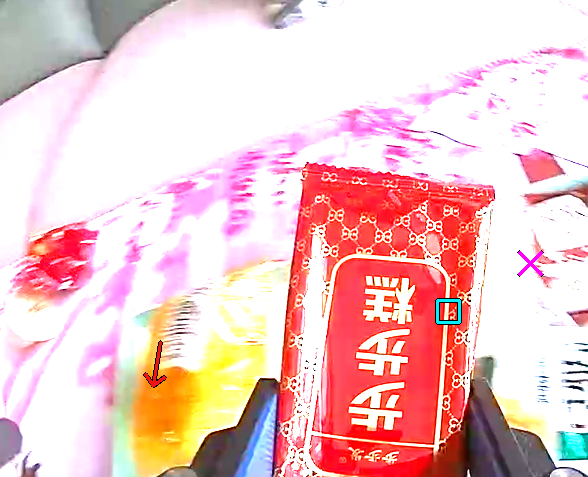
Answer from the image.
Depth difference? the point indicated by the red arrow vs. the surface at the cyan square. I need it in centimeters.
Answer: 8.9cm
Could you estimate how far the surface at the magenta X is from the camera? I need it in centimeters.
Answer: 20.4cm
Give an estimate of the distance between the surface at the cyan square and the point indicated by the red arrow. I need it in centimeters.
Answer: 13.9cm
